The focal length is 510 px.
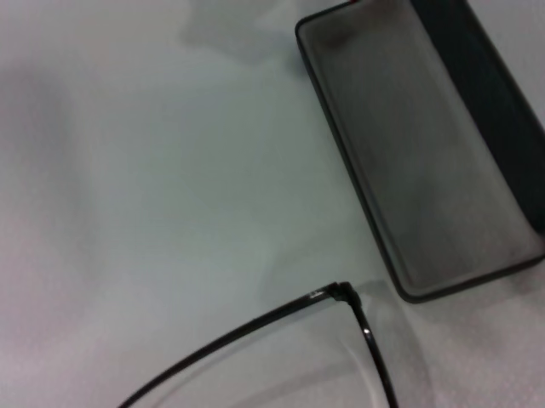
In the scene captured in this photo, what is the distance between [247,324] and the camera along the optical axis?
23.9cm

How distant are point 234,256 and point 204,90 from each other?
0.09 metres

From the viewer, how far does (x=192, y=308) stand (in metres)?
0.25

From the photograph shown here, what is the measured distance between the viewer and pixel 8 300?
0.866 ft

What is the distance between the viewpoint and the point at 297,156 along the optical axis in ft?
0.84

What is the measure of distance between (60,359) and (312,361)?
0.12 meters

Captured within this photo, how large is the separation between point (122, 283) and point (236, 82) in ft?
0.39

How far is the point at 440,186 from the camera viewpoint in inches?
9.42

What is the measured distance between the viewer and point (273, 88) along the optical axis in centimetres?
27.1

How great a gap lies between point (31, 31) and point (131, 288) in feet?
0.58

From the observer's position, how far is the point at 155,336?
0.24m

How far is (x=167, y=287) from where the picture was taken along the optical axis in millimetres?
251

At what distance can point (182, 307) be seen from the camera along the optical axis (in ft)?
0.81

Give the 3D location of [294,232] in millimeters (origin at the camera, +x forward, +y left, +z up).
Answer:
(245, -8, -13)

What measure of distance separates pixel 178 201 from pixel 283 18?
11.8 centimetres

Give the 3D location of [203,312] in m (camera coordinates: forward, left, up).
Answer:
(0.244, 0.036, -0.051)

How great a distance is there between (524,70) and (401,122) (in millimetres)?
64

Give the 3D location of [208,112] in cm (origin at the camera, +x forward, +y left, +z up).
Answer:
(27.3, 3.7, 4.9)
